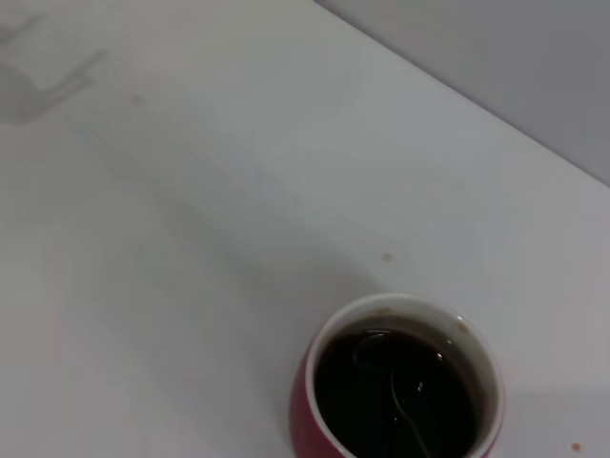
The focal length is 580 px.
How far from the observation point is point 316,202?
37.7 centimetres

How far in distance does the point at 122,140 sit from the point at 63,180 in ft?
0.155

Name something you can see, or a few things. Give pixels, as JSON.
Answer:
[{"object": "cup", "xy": [303, 421]}]

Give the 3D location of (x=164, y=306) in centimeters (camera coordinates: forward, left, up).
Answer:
(33.4, 8.5, -4.4)

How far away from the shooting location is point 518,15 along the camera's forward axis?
0.338 meters

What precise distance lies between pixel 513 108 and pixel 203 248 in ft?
0.746

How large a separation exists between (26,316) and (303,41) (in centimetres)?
28.1

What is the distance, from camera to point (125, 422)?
0.300 meters

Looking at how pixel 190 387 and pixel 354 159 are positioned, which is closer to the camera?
pixel 190 387

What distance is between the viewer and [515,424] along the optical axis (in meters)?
0.308

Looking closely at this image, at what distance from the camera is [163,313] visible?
0.332 meters

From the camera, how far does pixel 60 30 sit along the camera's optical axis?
45.2 centimetres

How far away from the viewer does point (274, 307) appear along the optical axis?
13.26 inches

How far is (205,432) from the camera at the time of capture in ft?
0.981

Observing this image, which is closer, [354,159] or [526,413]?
[526,413]

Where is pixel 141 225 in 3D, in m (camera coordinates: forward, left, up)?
(0.363, 0.106, 0.003)

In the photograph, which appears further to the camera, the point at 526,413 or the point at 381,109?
the point at 381,109

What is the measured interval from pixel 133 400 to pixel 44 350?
59mm
